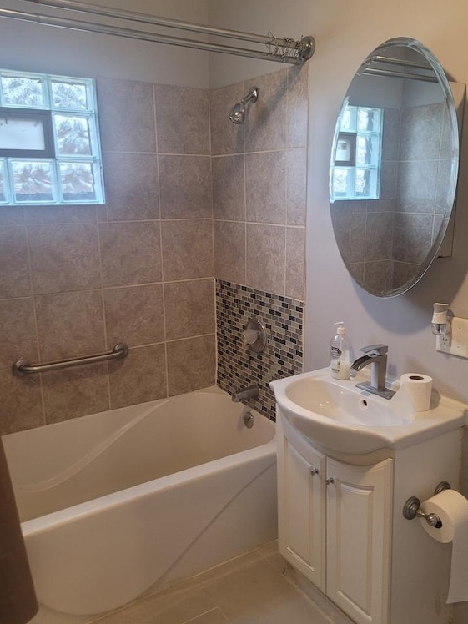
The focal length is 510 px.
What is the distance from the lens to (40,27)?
221cm

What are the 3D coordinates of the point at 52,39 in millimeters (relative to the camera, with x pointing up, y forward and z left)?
(1199, 2248, 796)

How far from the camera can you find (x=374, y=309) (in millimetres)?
1835

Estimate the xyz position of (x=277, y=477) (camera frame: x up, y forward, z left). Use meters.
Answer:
(-0.65, 1.99, -0.17)

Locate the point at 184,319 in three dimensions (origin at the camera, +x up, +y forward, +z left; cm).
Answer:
(-4, 281, 27)

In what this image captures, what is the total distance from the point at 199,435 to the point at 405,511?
1539 millimetres

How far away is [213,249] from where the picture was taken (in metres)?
2.83

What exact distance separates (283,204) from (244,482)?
120 cm

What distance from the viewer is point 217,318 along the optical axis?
2905 millimetres

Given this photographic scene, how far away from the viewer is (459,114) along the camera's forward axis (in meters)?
1.43

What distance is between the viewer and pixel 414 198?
1.60 m

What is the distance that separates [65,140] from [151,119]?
43 centimetres

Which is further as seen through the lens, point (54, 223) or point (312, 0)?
point (54, 223)

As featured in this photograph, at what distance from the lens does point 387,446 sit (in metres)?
1.40

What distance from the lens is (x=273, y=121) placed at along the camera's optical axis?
223 centimetres

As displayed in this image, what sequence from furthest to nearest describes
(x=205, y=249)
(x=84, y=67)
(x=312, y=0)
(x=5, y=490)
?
1. (x=205, y=249)
2. (x=84, y=67)
3. (x=312, y=0)
4. (x=5, y=490)

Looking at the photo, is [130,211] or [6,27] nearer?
[6,27]

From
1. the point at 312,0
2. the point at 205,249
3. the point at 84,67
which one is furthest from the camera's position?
the point at 205,249

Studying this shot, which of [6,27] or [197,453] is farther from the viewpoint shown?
[197,453]

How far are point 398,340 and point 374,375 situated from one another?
5.9 inches

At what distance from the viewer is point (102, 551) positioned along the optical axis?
6.04 ft

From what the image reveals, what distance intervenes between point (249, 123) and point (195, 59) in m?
0.54

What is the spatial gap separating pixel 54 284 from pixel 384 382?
1575 millimetres
